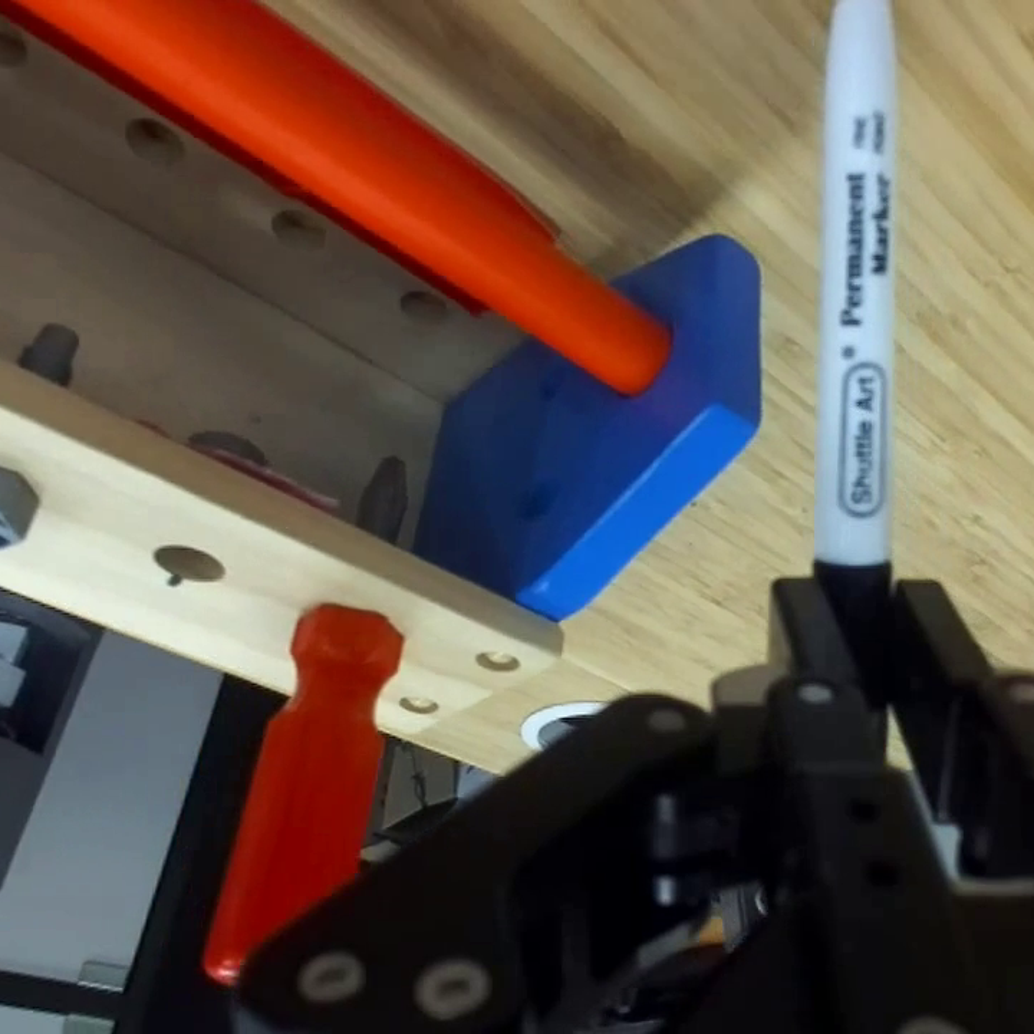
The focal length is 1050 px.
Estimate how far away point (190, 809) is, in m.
0.70
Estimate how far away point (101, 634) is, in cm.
67.1
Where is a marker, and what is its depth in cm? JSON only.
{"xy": [856, 316], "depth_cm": 16.4}
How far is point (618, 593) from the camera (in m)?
0.47
